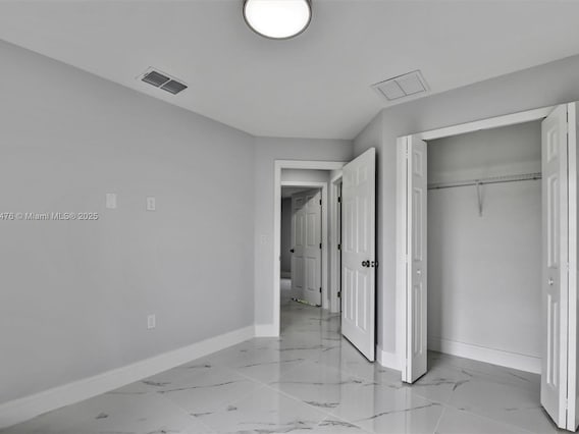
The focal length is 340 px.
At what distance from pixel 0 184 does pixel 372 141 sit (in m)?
3.12

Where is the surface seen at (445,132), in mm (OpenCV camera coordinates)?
(1354, -727, 2891)

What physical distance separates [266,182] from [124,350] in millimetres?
2341

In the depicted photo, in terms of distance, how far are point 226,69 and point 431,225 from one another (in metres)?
2.62

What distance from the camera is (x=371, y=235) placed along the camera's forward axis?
3.35 m

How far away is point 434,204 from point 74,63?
3.50m

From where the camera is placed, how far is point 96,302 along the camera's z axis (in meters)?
2.64

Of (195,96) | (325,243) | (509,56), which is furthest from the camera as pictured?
(325,243)

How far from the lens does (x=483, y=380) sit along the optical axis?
2.87 m

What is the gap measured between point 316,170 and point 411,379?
3645 millimetres

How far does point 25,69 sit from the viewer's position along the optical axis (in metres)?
2.30

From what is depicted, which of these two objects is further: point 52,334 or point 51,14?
point 52,334

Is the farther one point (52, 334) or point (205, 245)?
point (205, 245)

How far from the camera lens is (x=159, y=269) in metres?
3.11

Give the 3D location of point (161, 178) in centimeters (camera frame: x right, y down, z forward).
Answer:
(-119, -36, 315)

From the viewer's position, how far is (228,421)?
2263 mm

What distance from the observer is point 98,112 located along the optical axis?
8.81 feet

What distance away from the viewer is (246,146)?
13.4 ft

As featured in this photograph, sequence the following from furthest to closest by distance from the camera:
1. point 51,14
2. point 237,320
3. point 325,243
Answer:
point 325,243
point 237,320
point 51,14

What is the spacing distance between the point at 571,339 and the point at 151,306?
3.16m

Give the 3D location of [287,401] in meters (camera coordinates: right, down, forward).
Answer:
(-0.01, 1.39, 2.53)

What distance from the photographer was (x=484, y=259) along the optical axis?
10.9 ft
